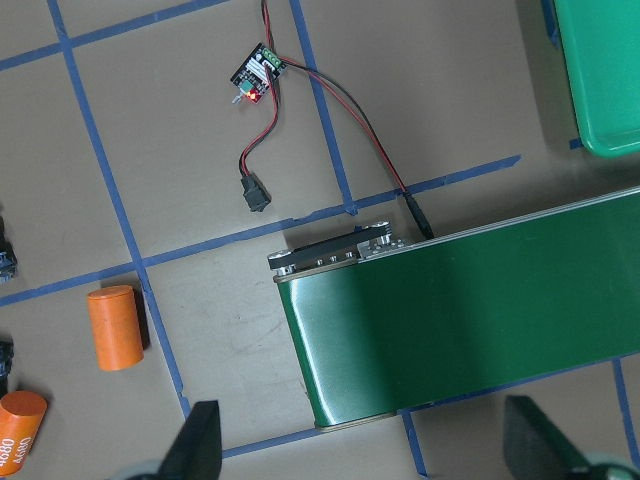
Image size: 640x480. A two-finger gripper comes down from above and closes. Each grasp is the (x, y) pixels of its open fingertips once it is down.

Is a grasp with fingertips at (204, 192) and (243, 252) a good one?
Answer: No

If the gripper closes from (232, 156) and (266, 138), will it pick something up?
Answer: No

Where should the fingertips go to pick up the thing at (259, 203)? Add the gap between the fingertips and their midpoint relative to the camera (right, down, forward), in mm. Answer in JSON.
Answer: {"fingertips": [[237, 200], [271, 183]], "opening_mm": 42, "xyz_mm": [-72, -53, 492]}

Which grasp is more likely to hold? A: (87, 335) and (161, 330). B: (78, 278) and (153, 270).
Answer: A

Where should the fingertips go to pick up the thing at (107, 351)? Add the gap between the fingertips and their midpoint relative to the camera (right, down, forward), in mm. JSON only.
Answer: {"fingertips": [[88, 338], [157, 315]], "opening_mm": 83, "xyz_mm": [-219, 94, 508]}

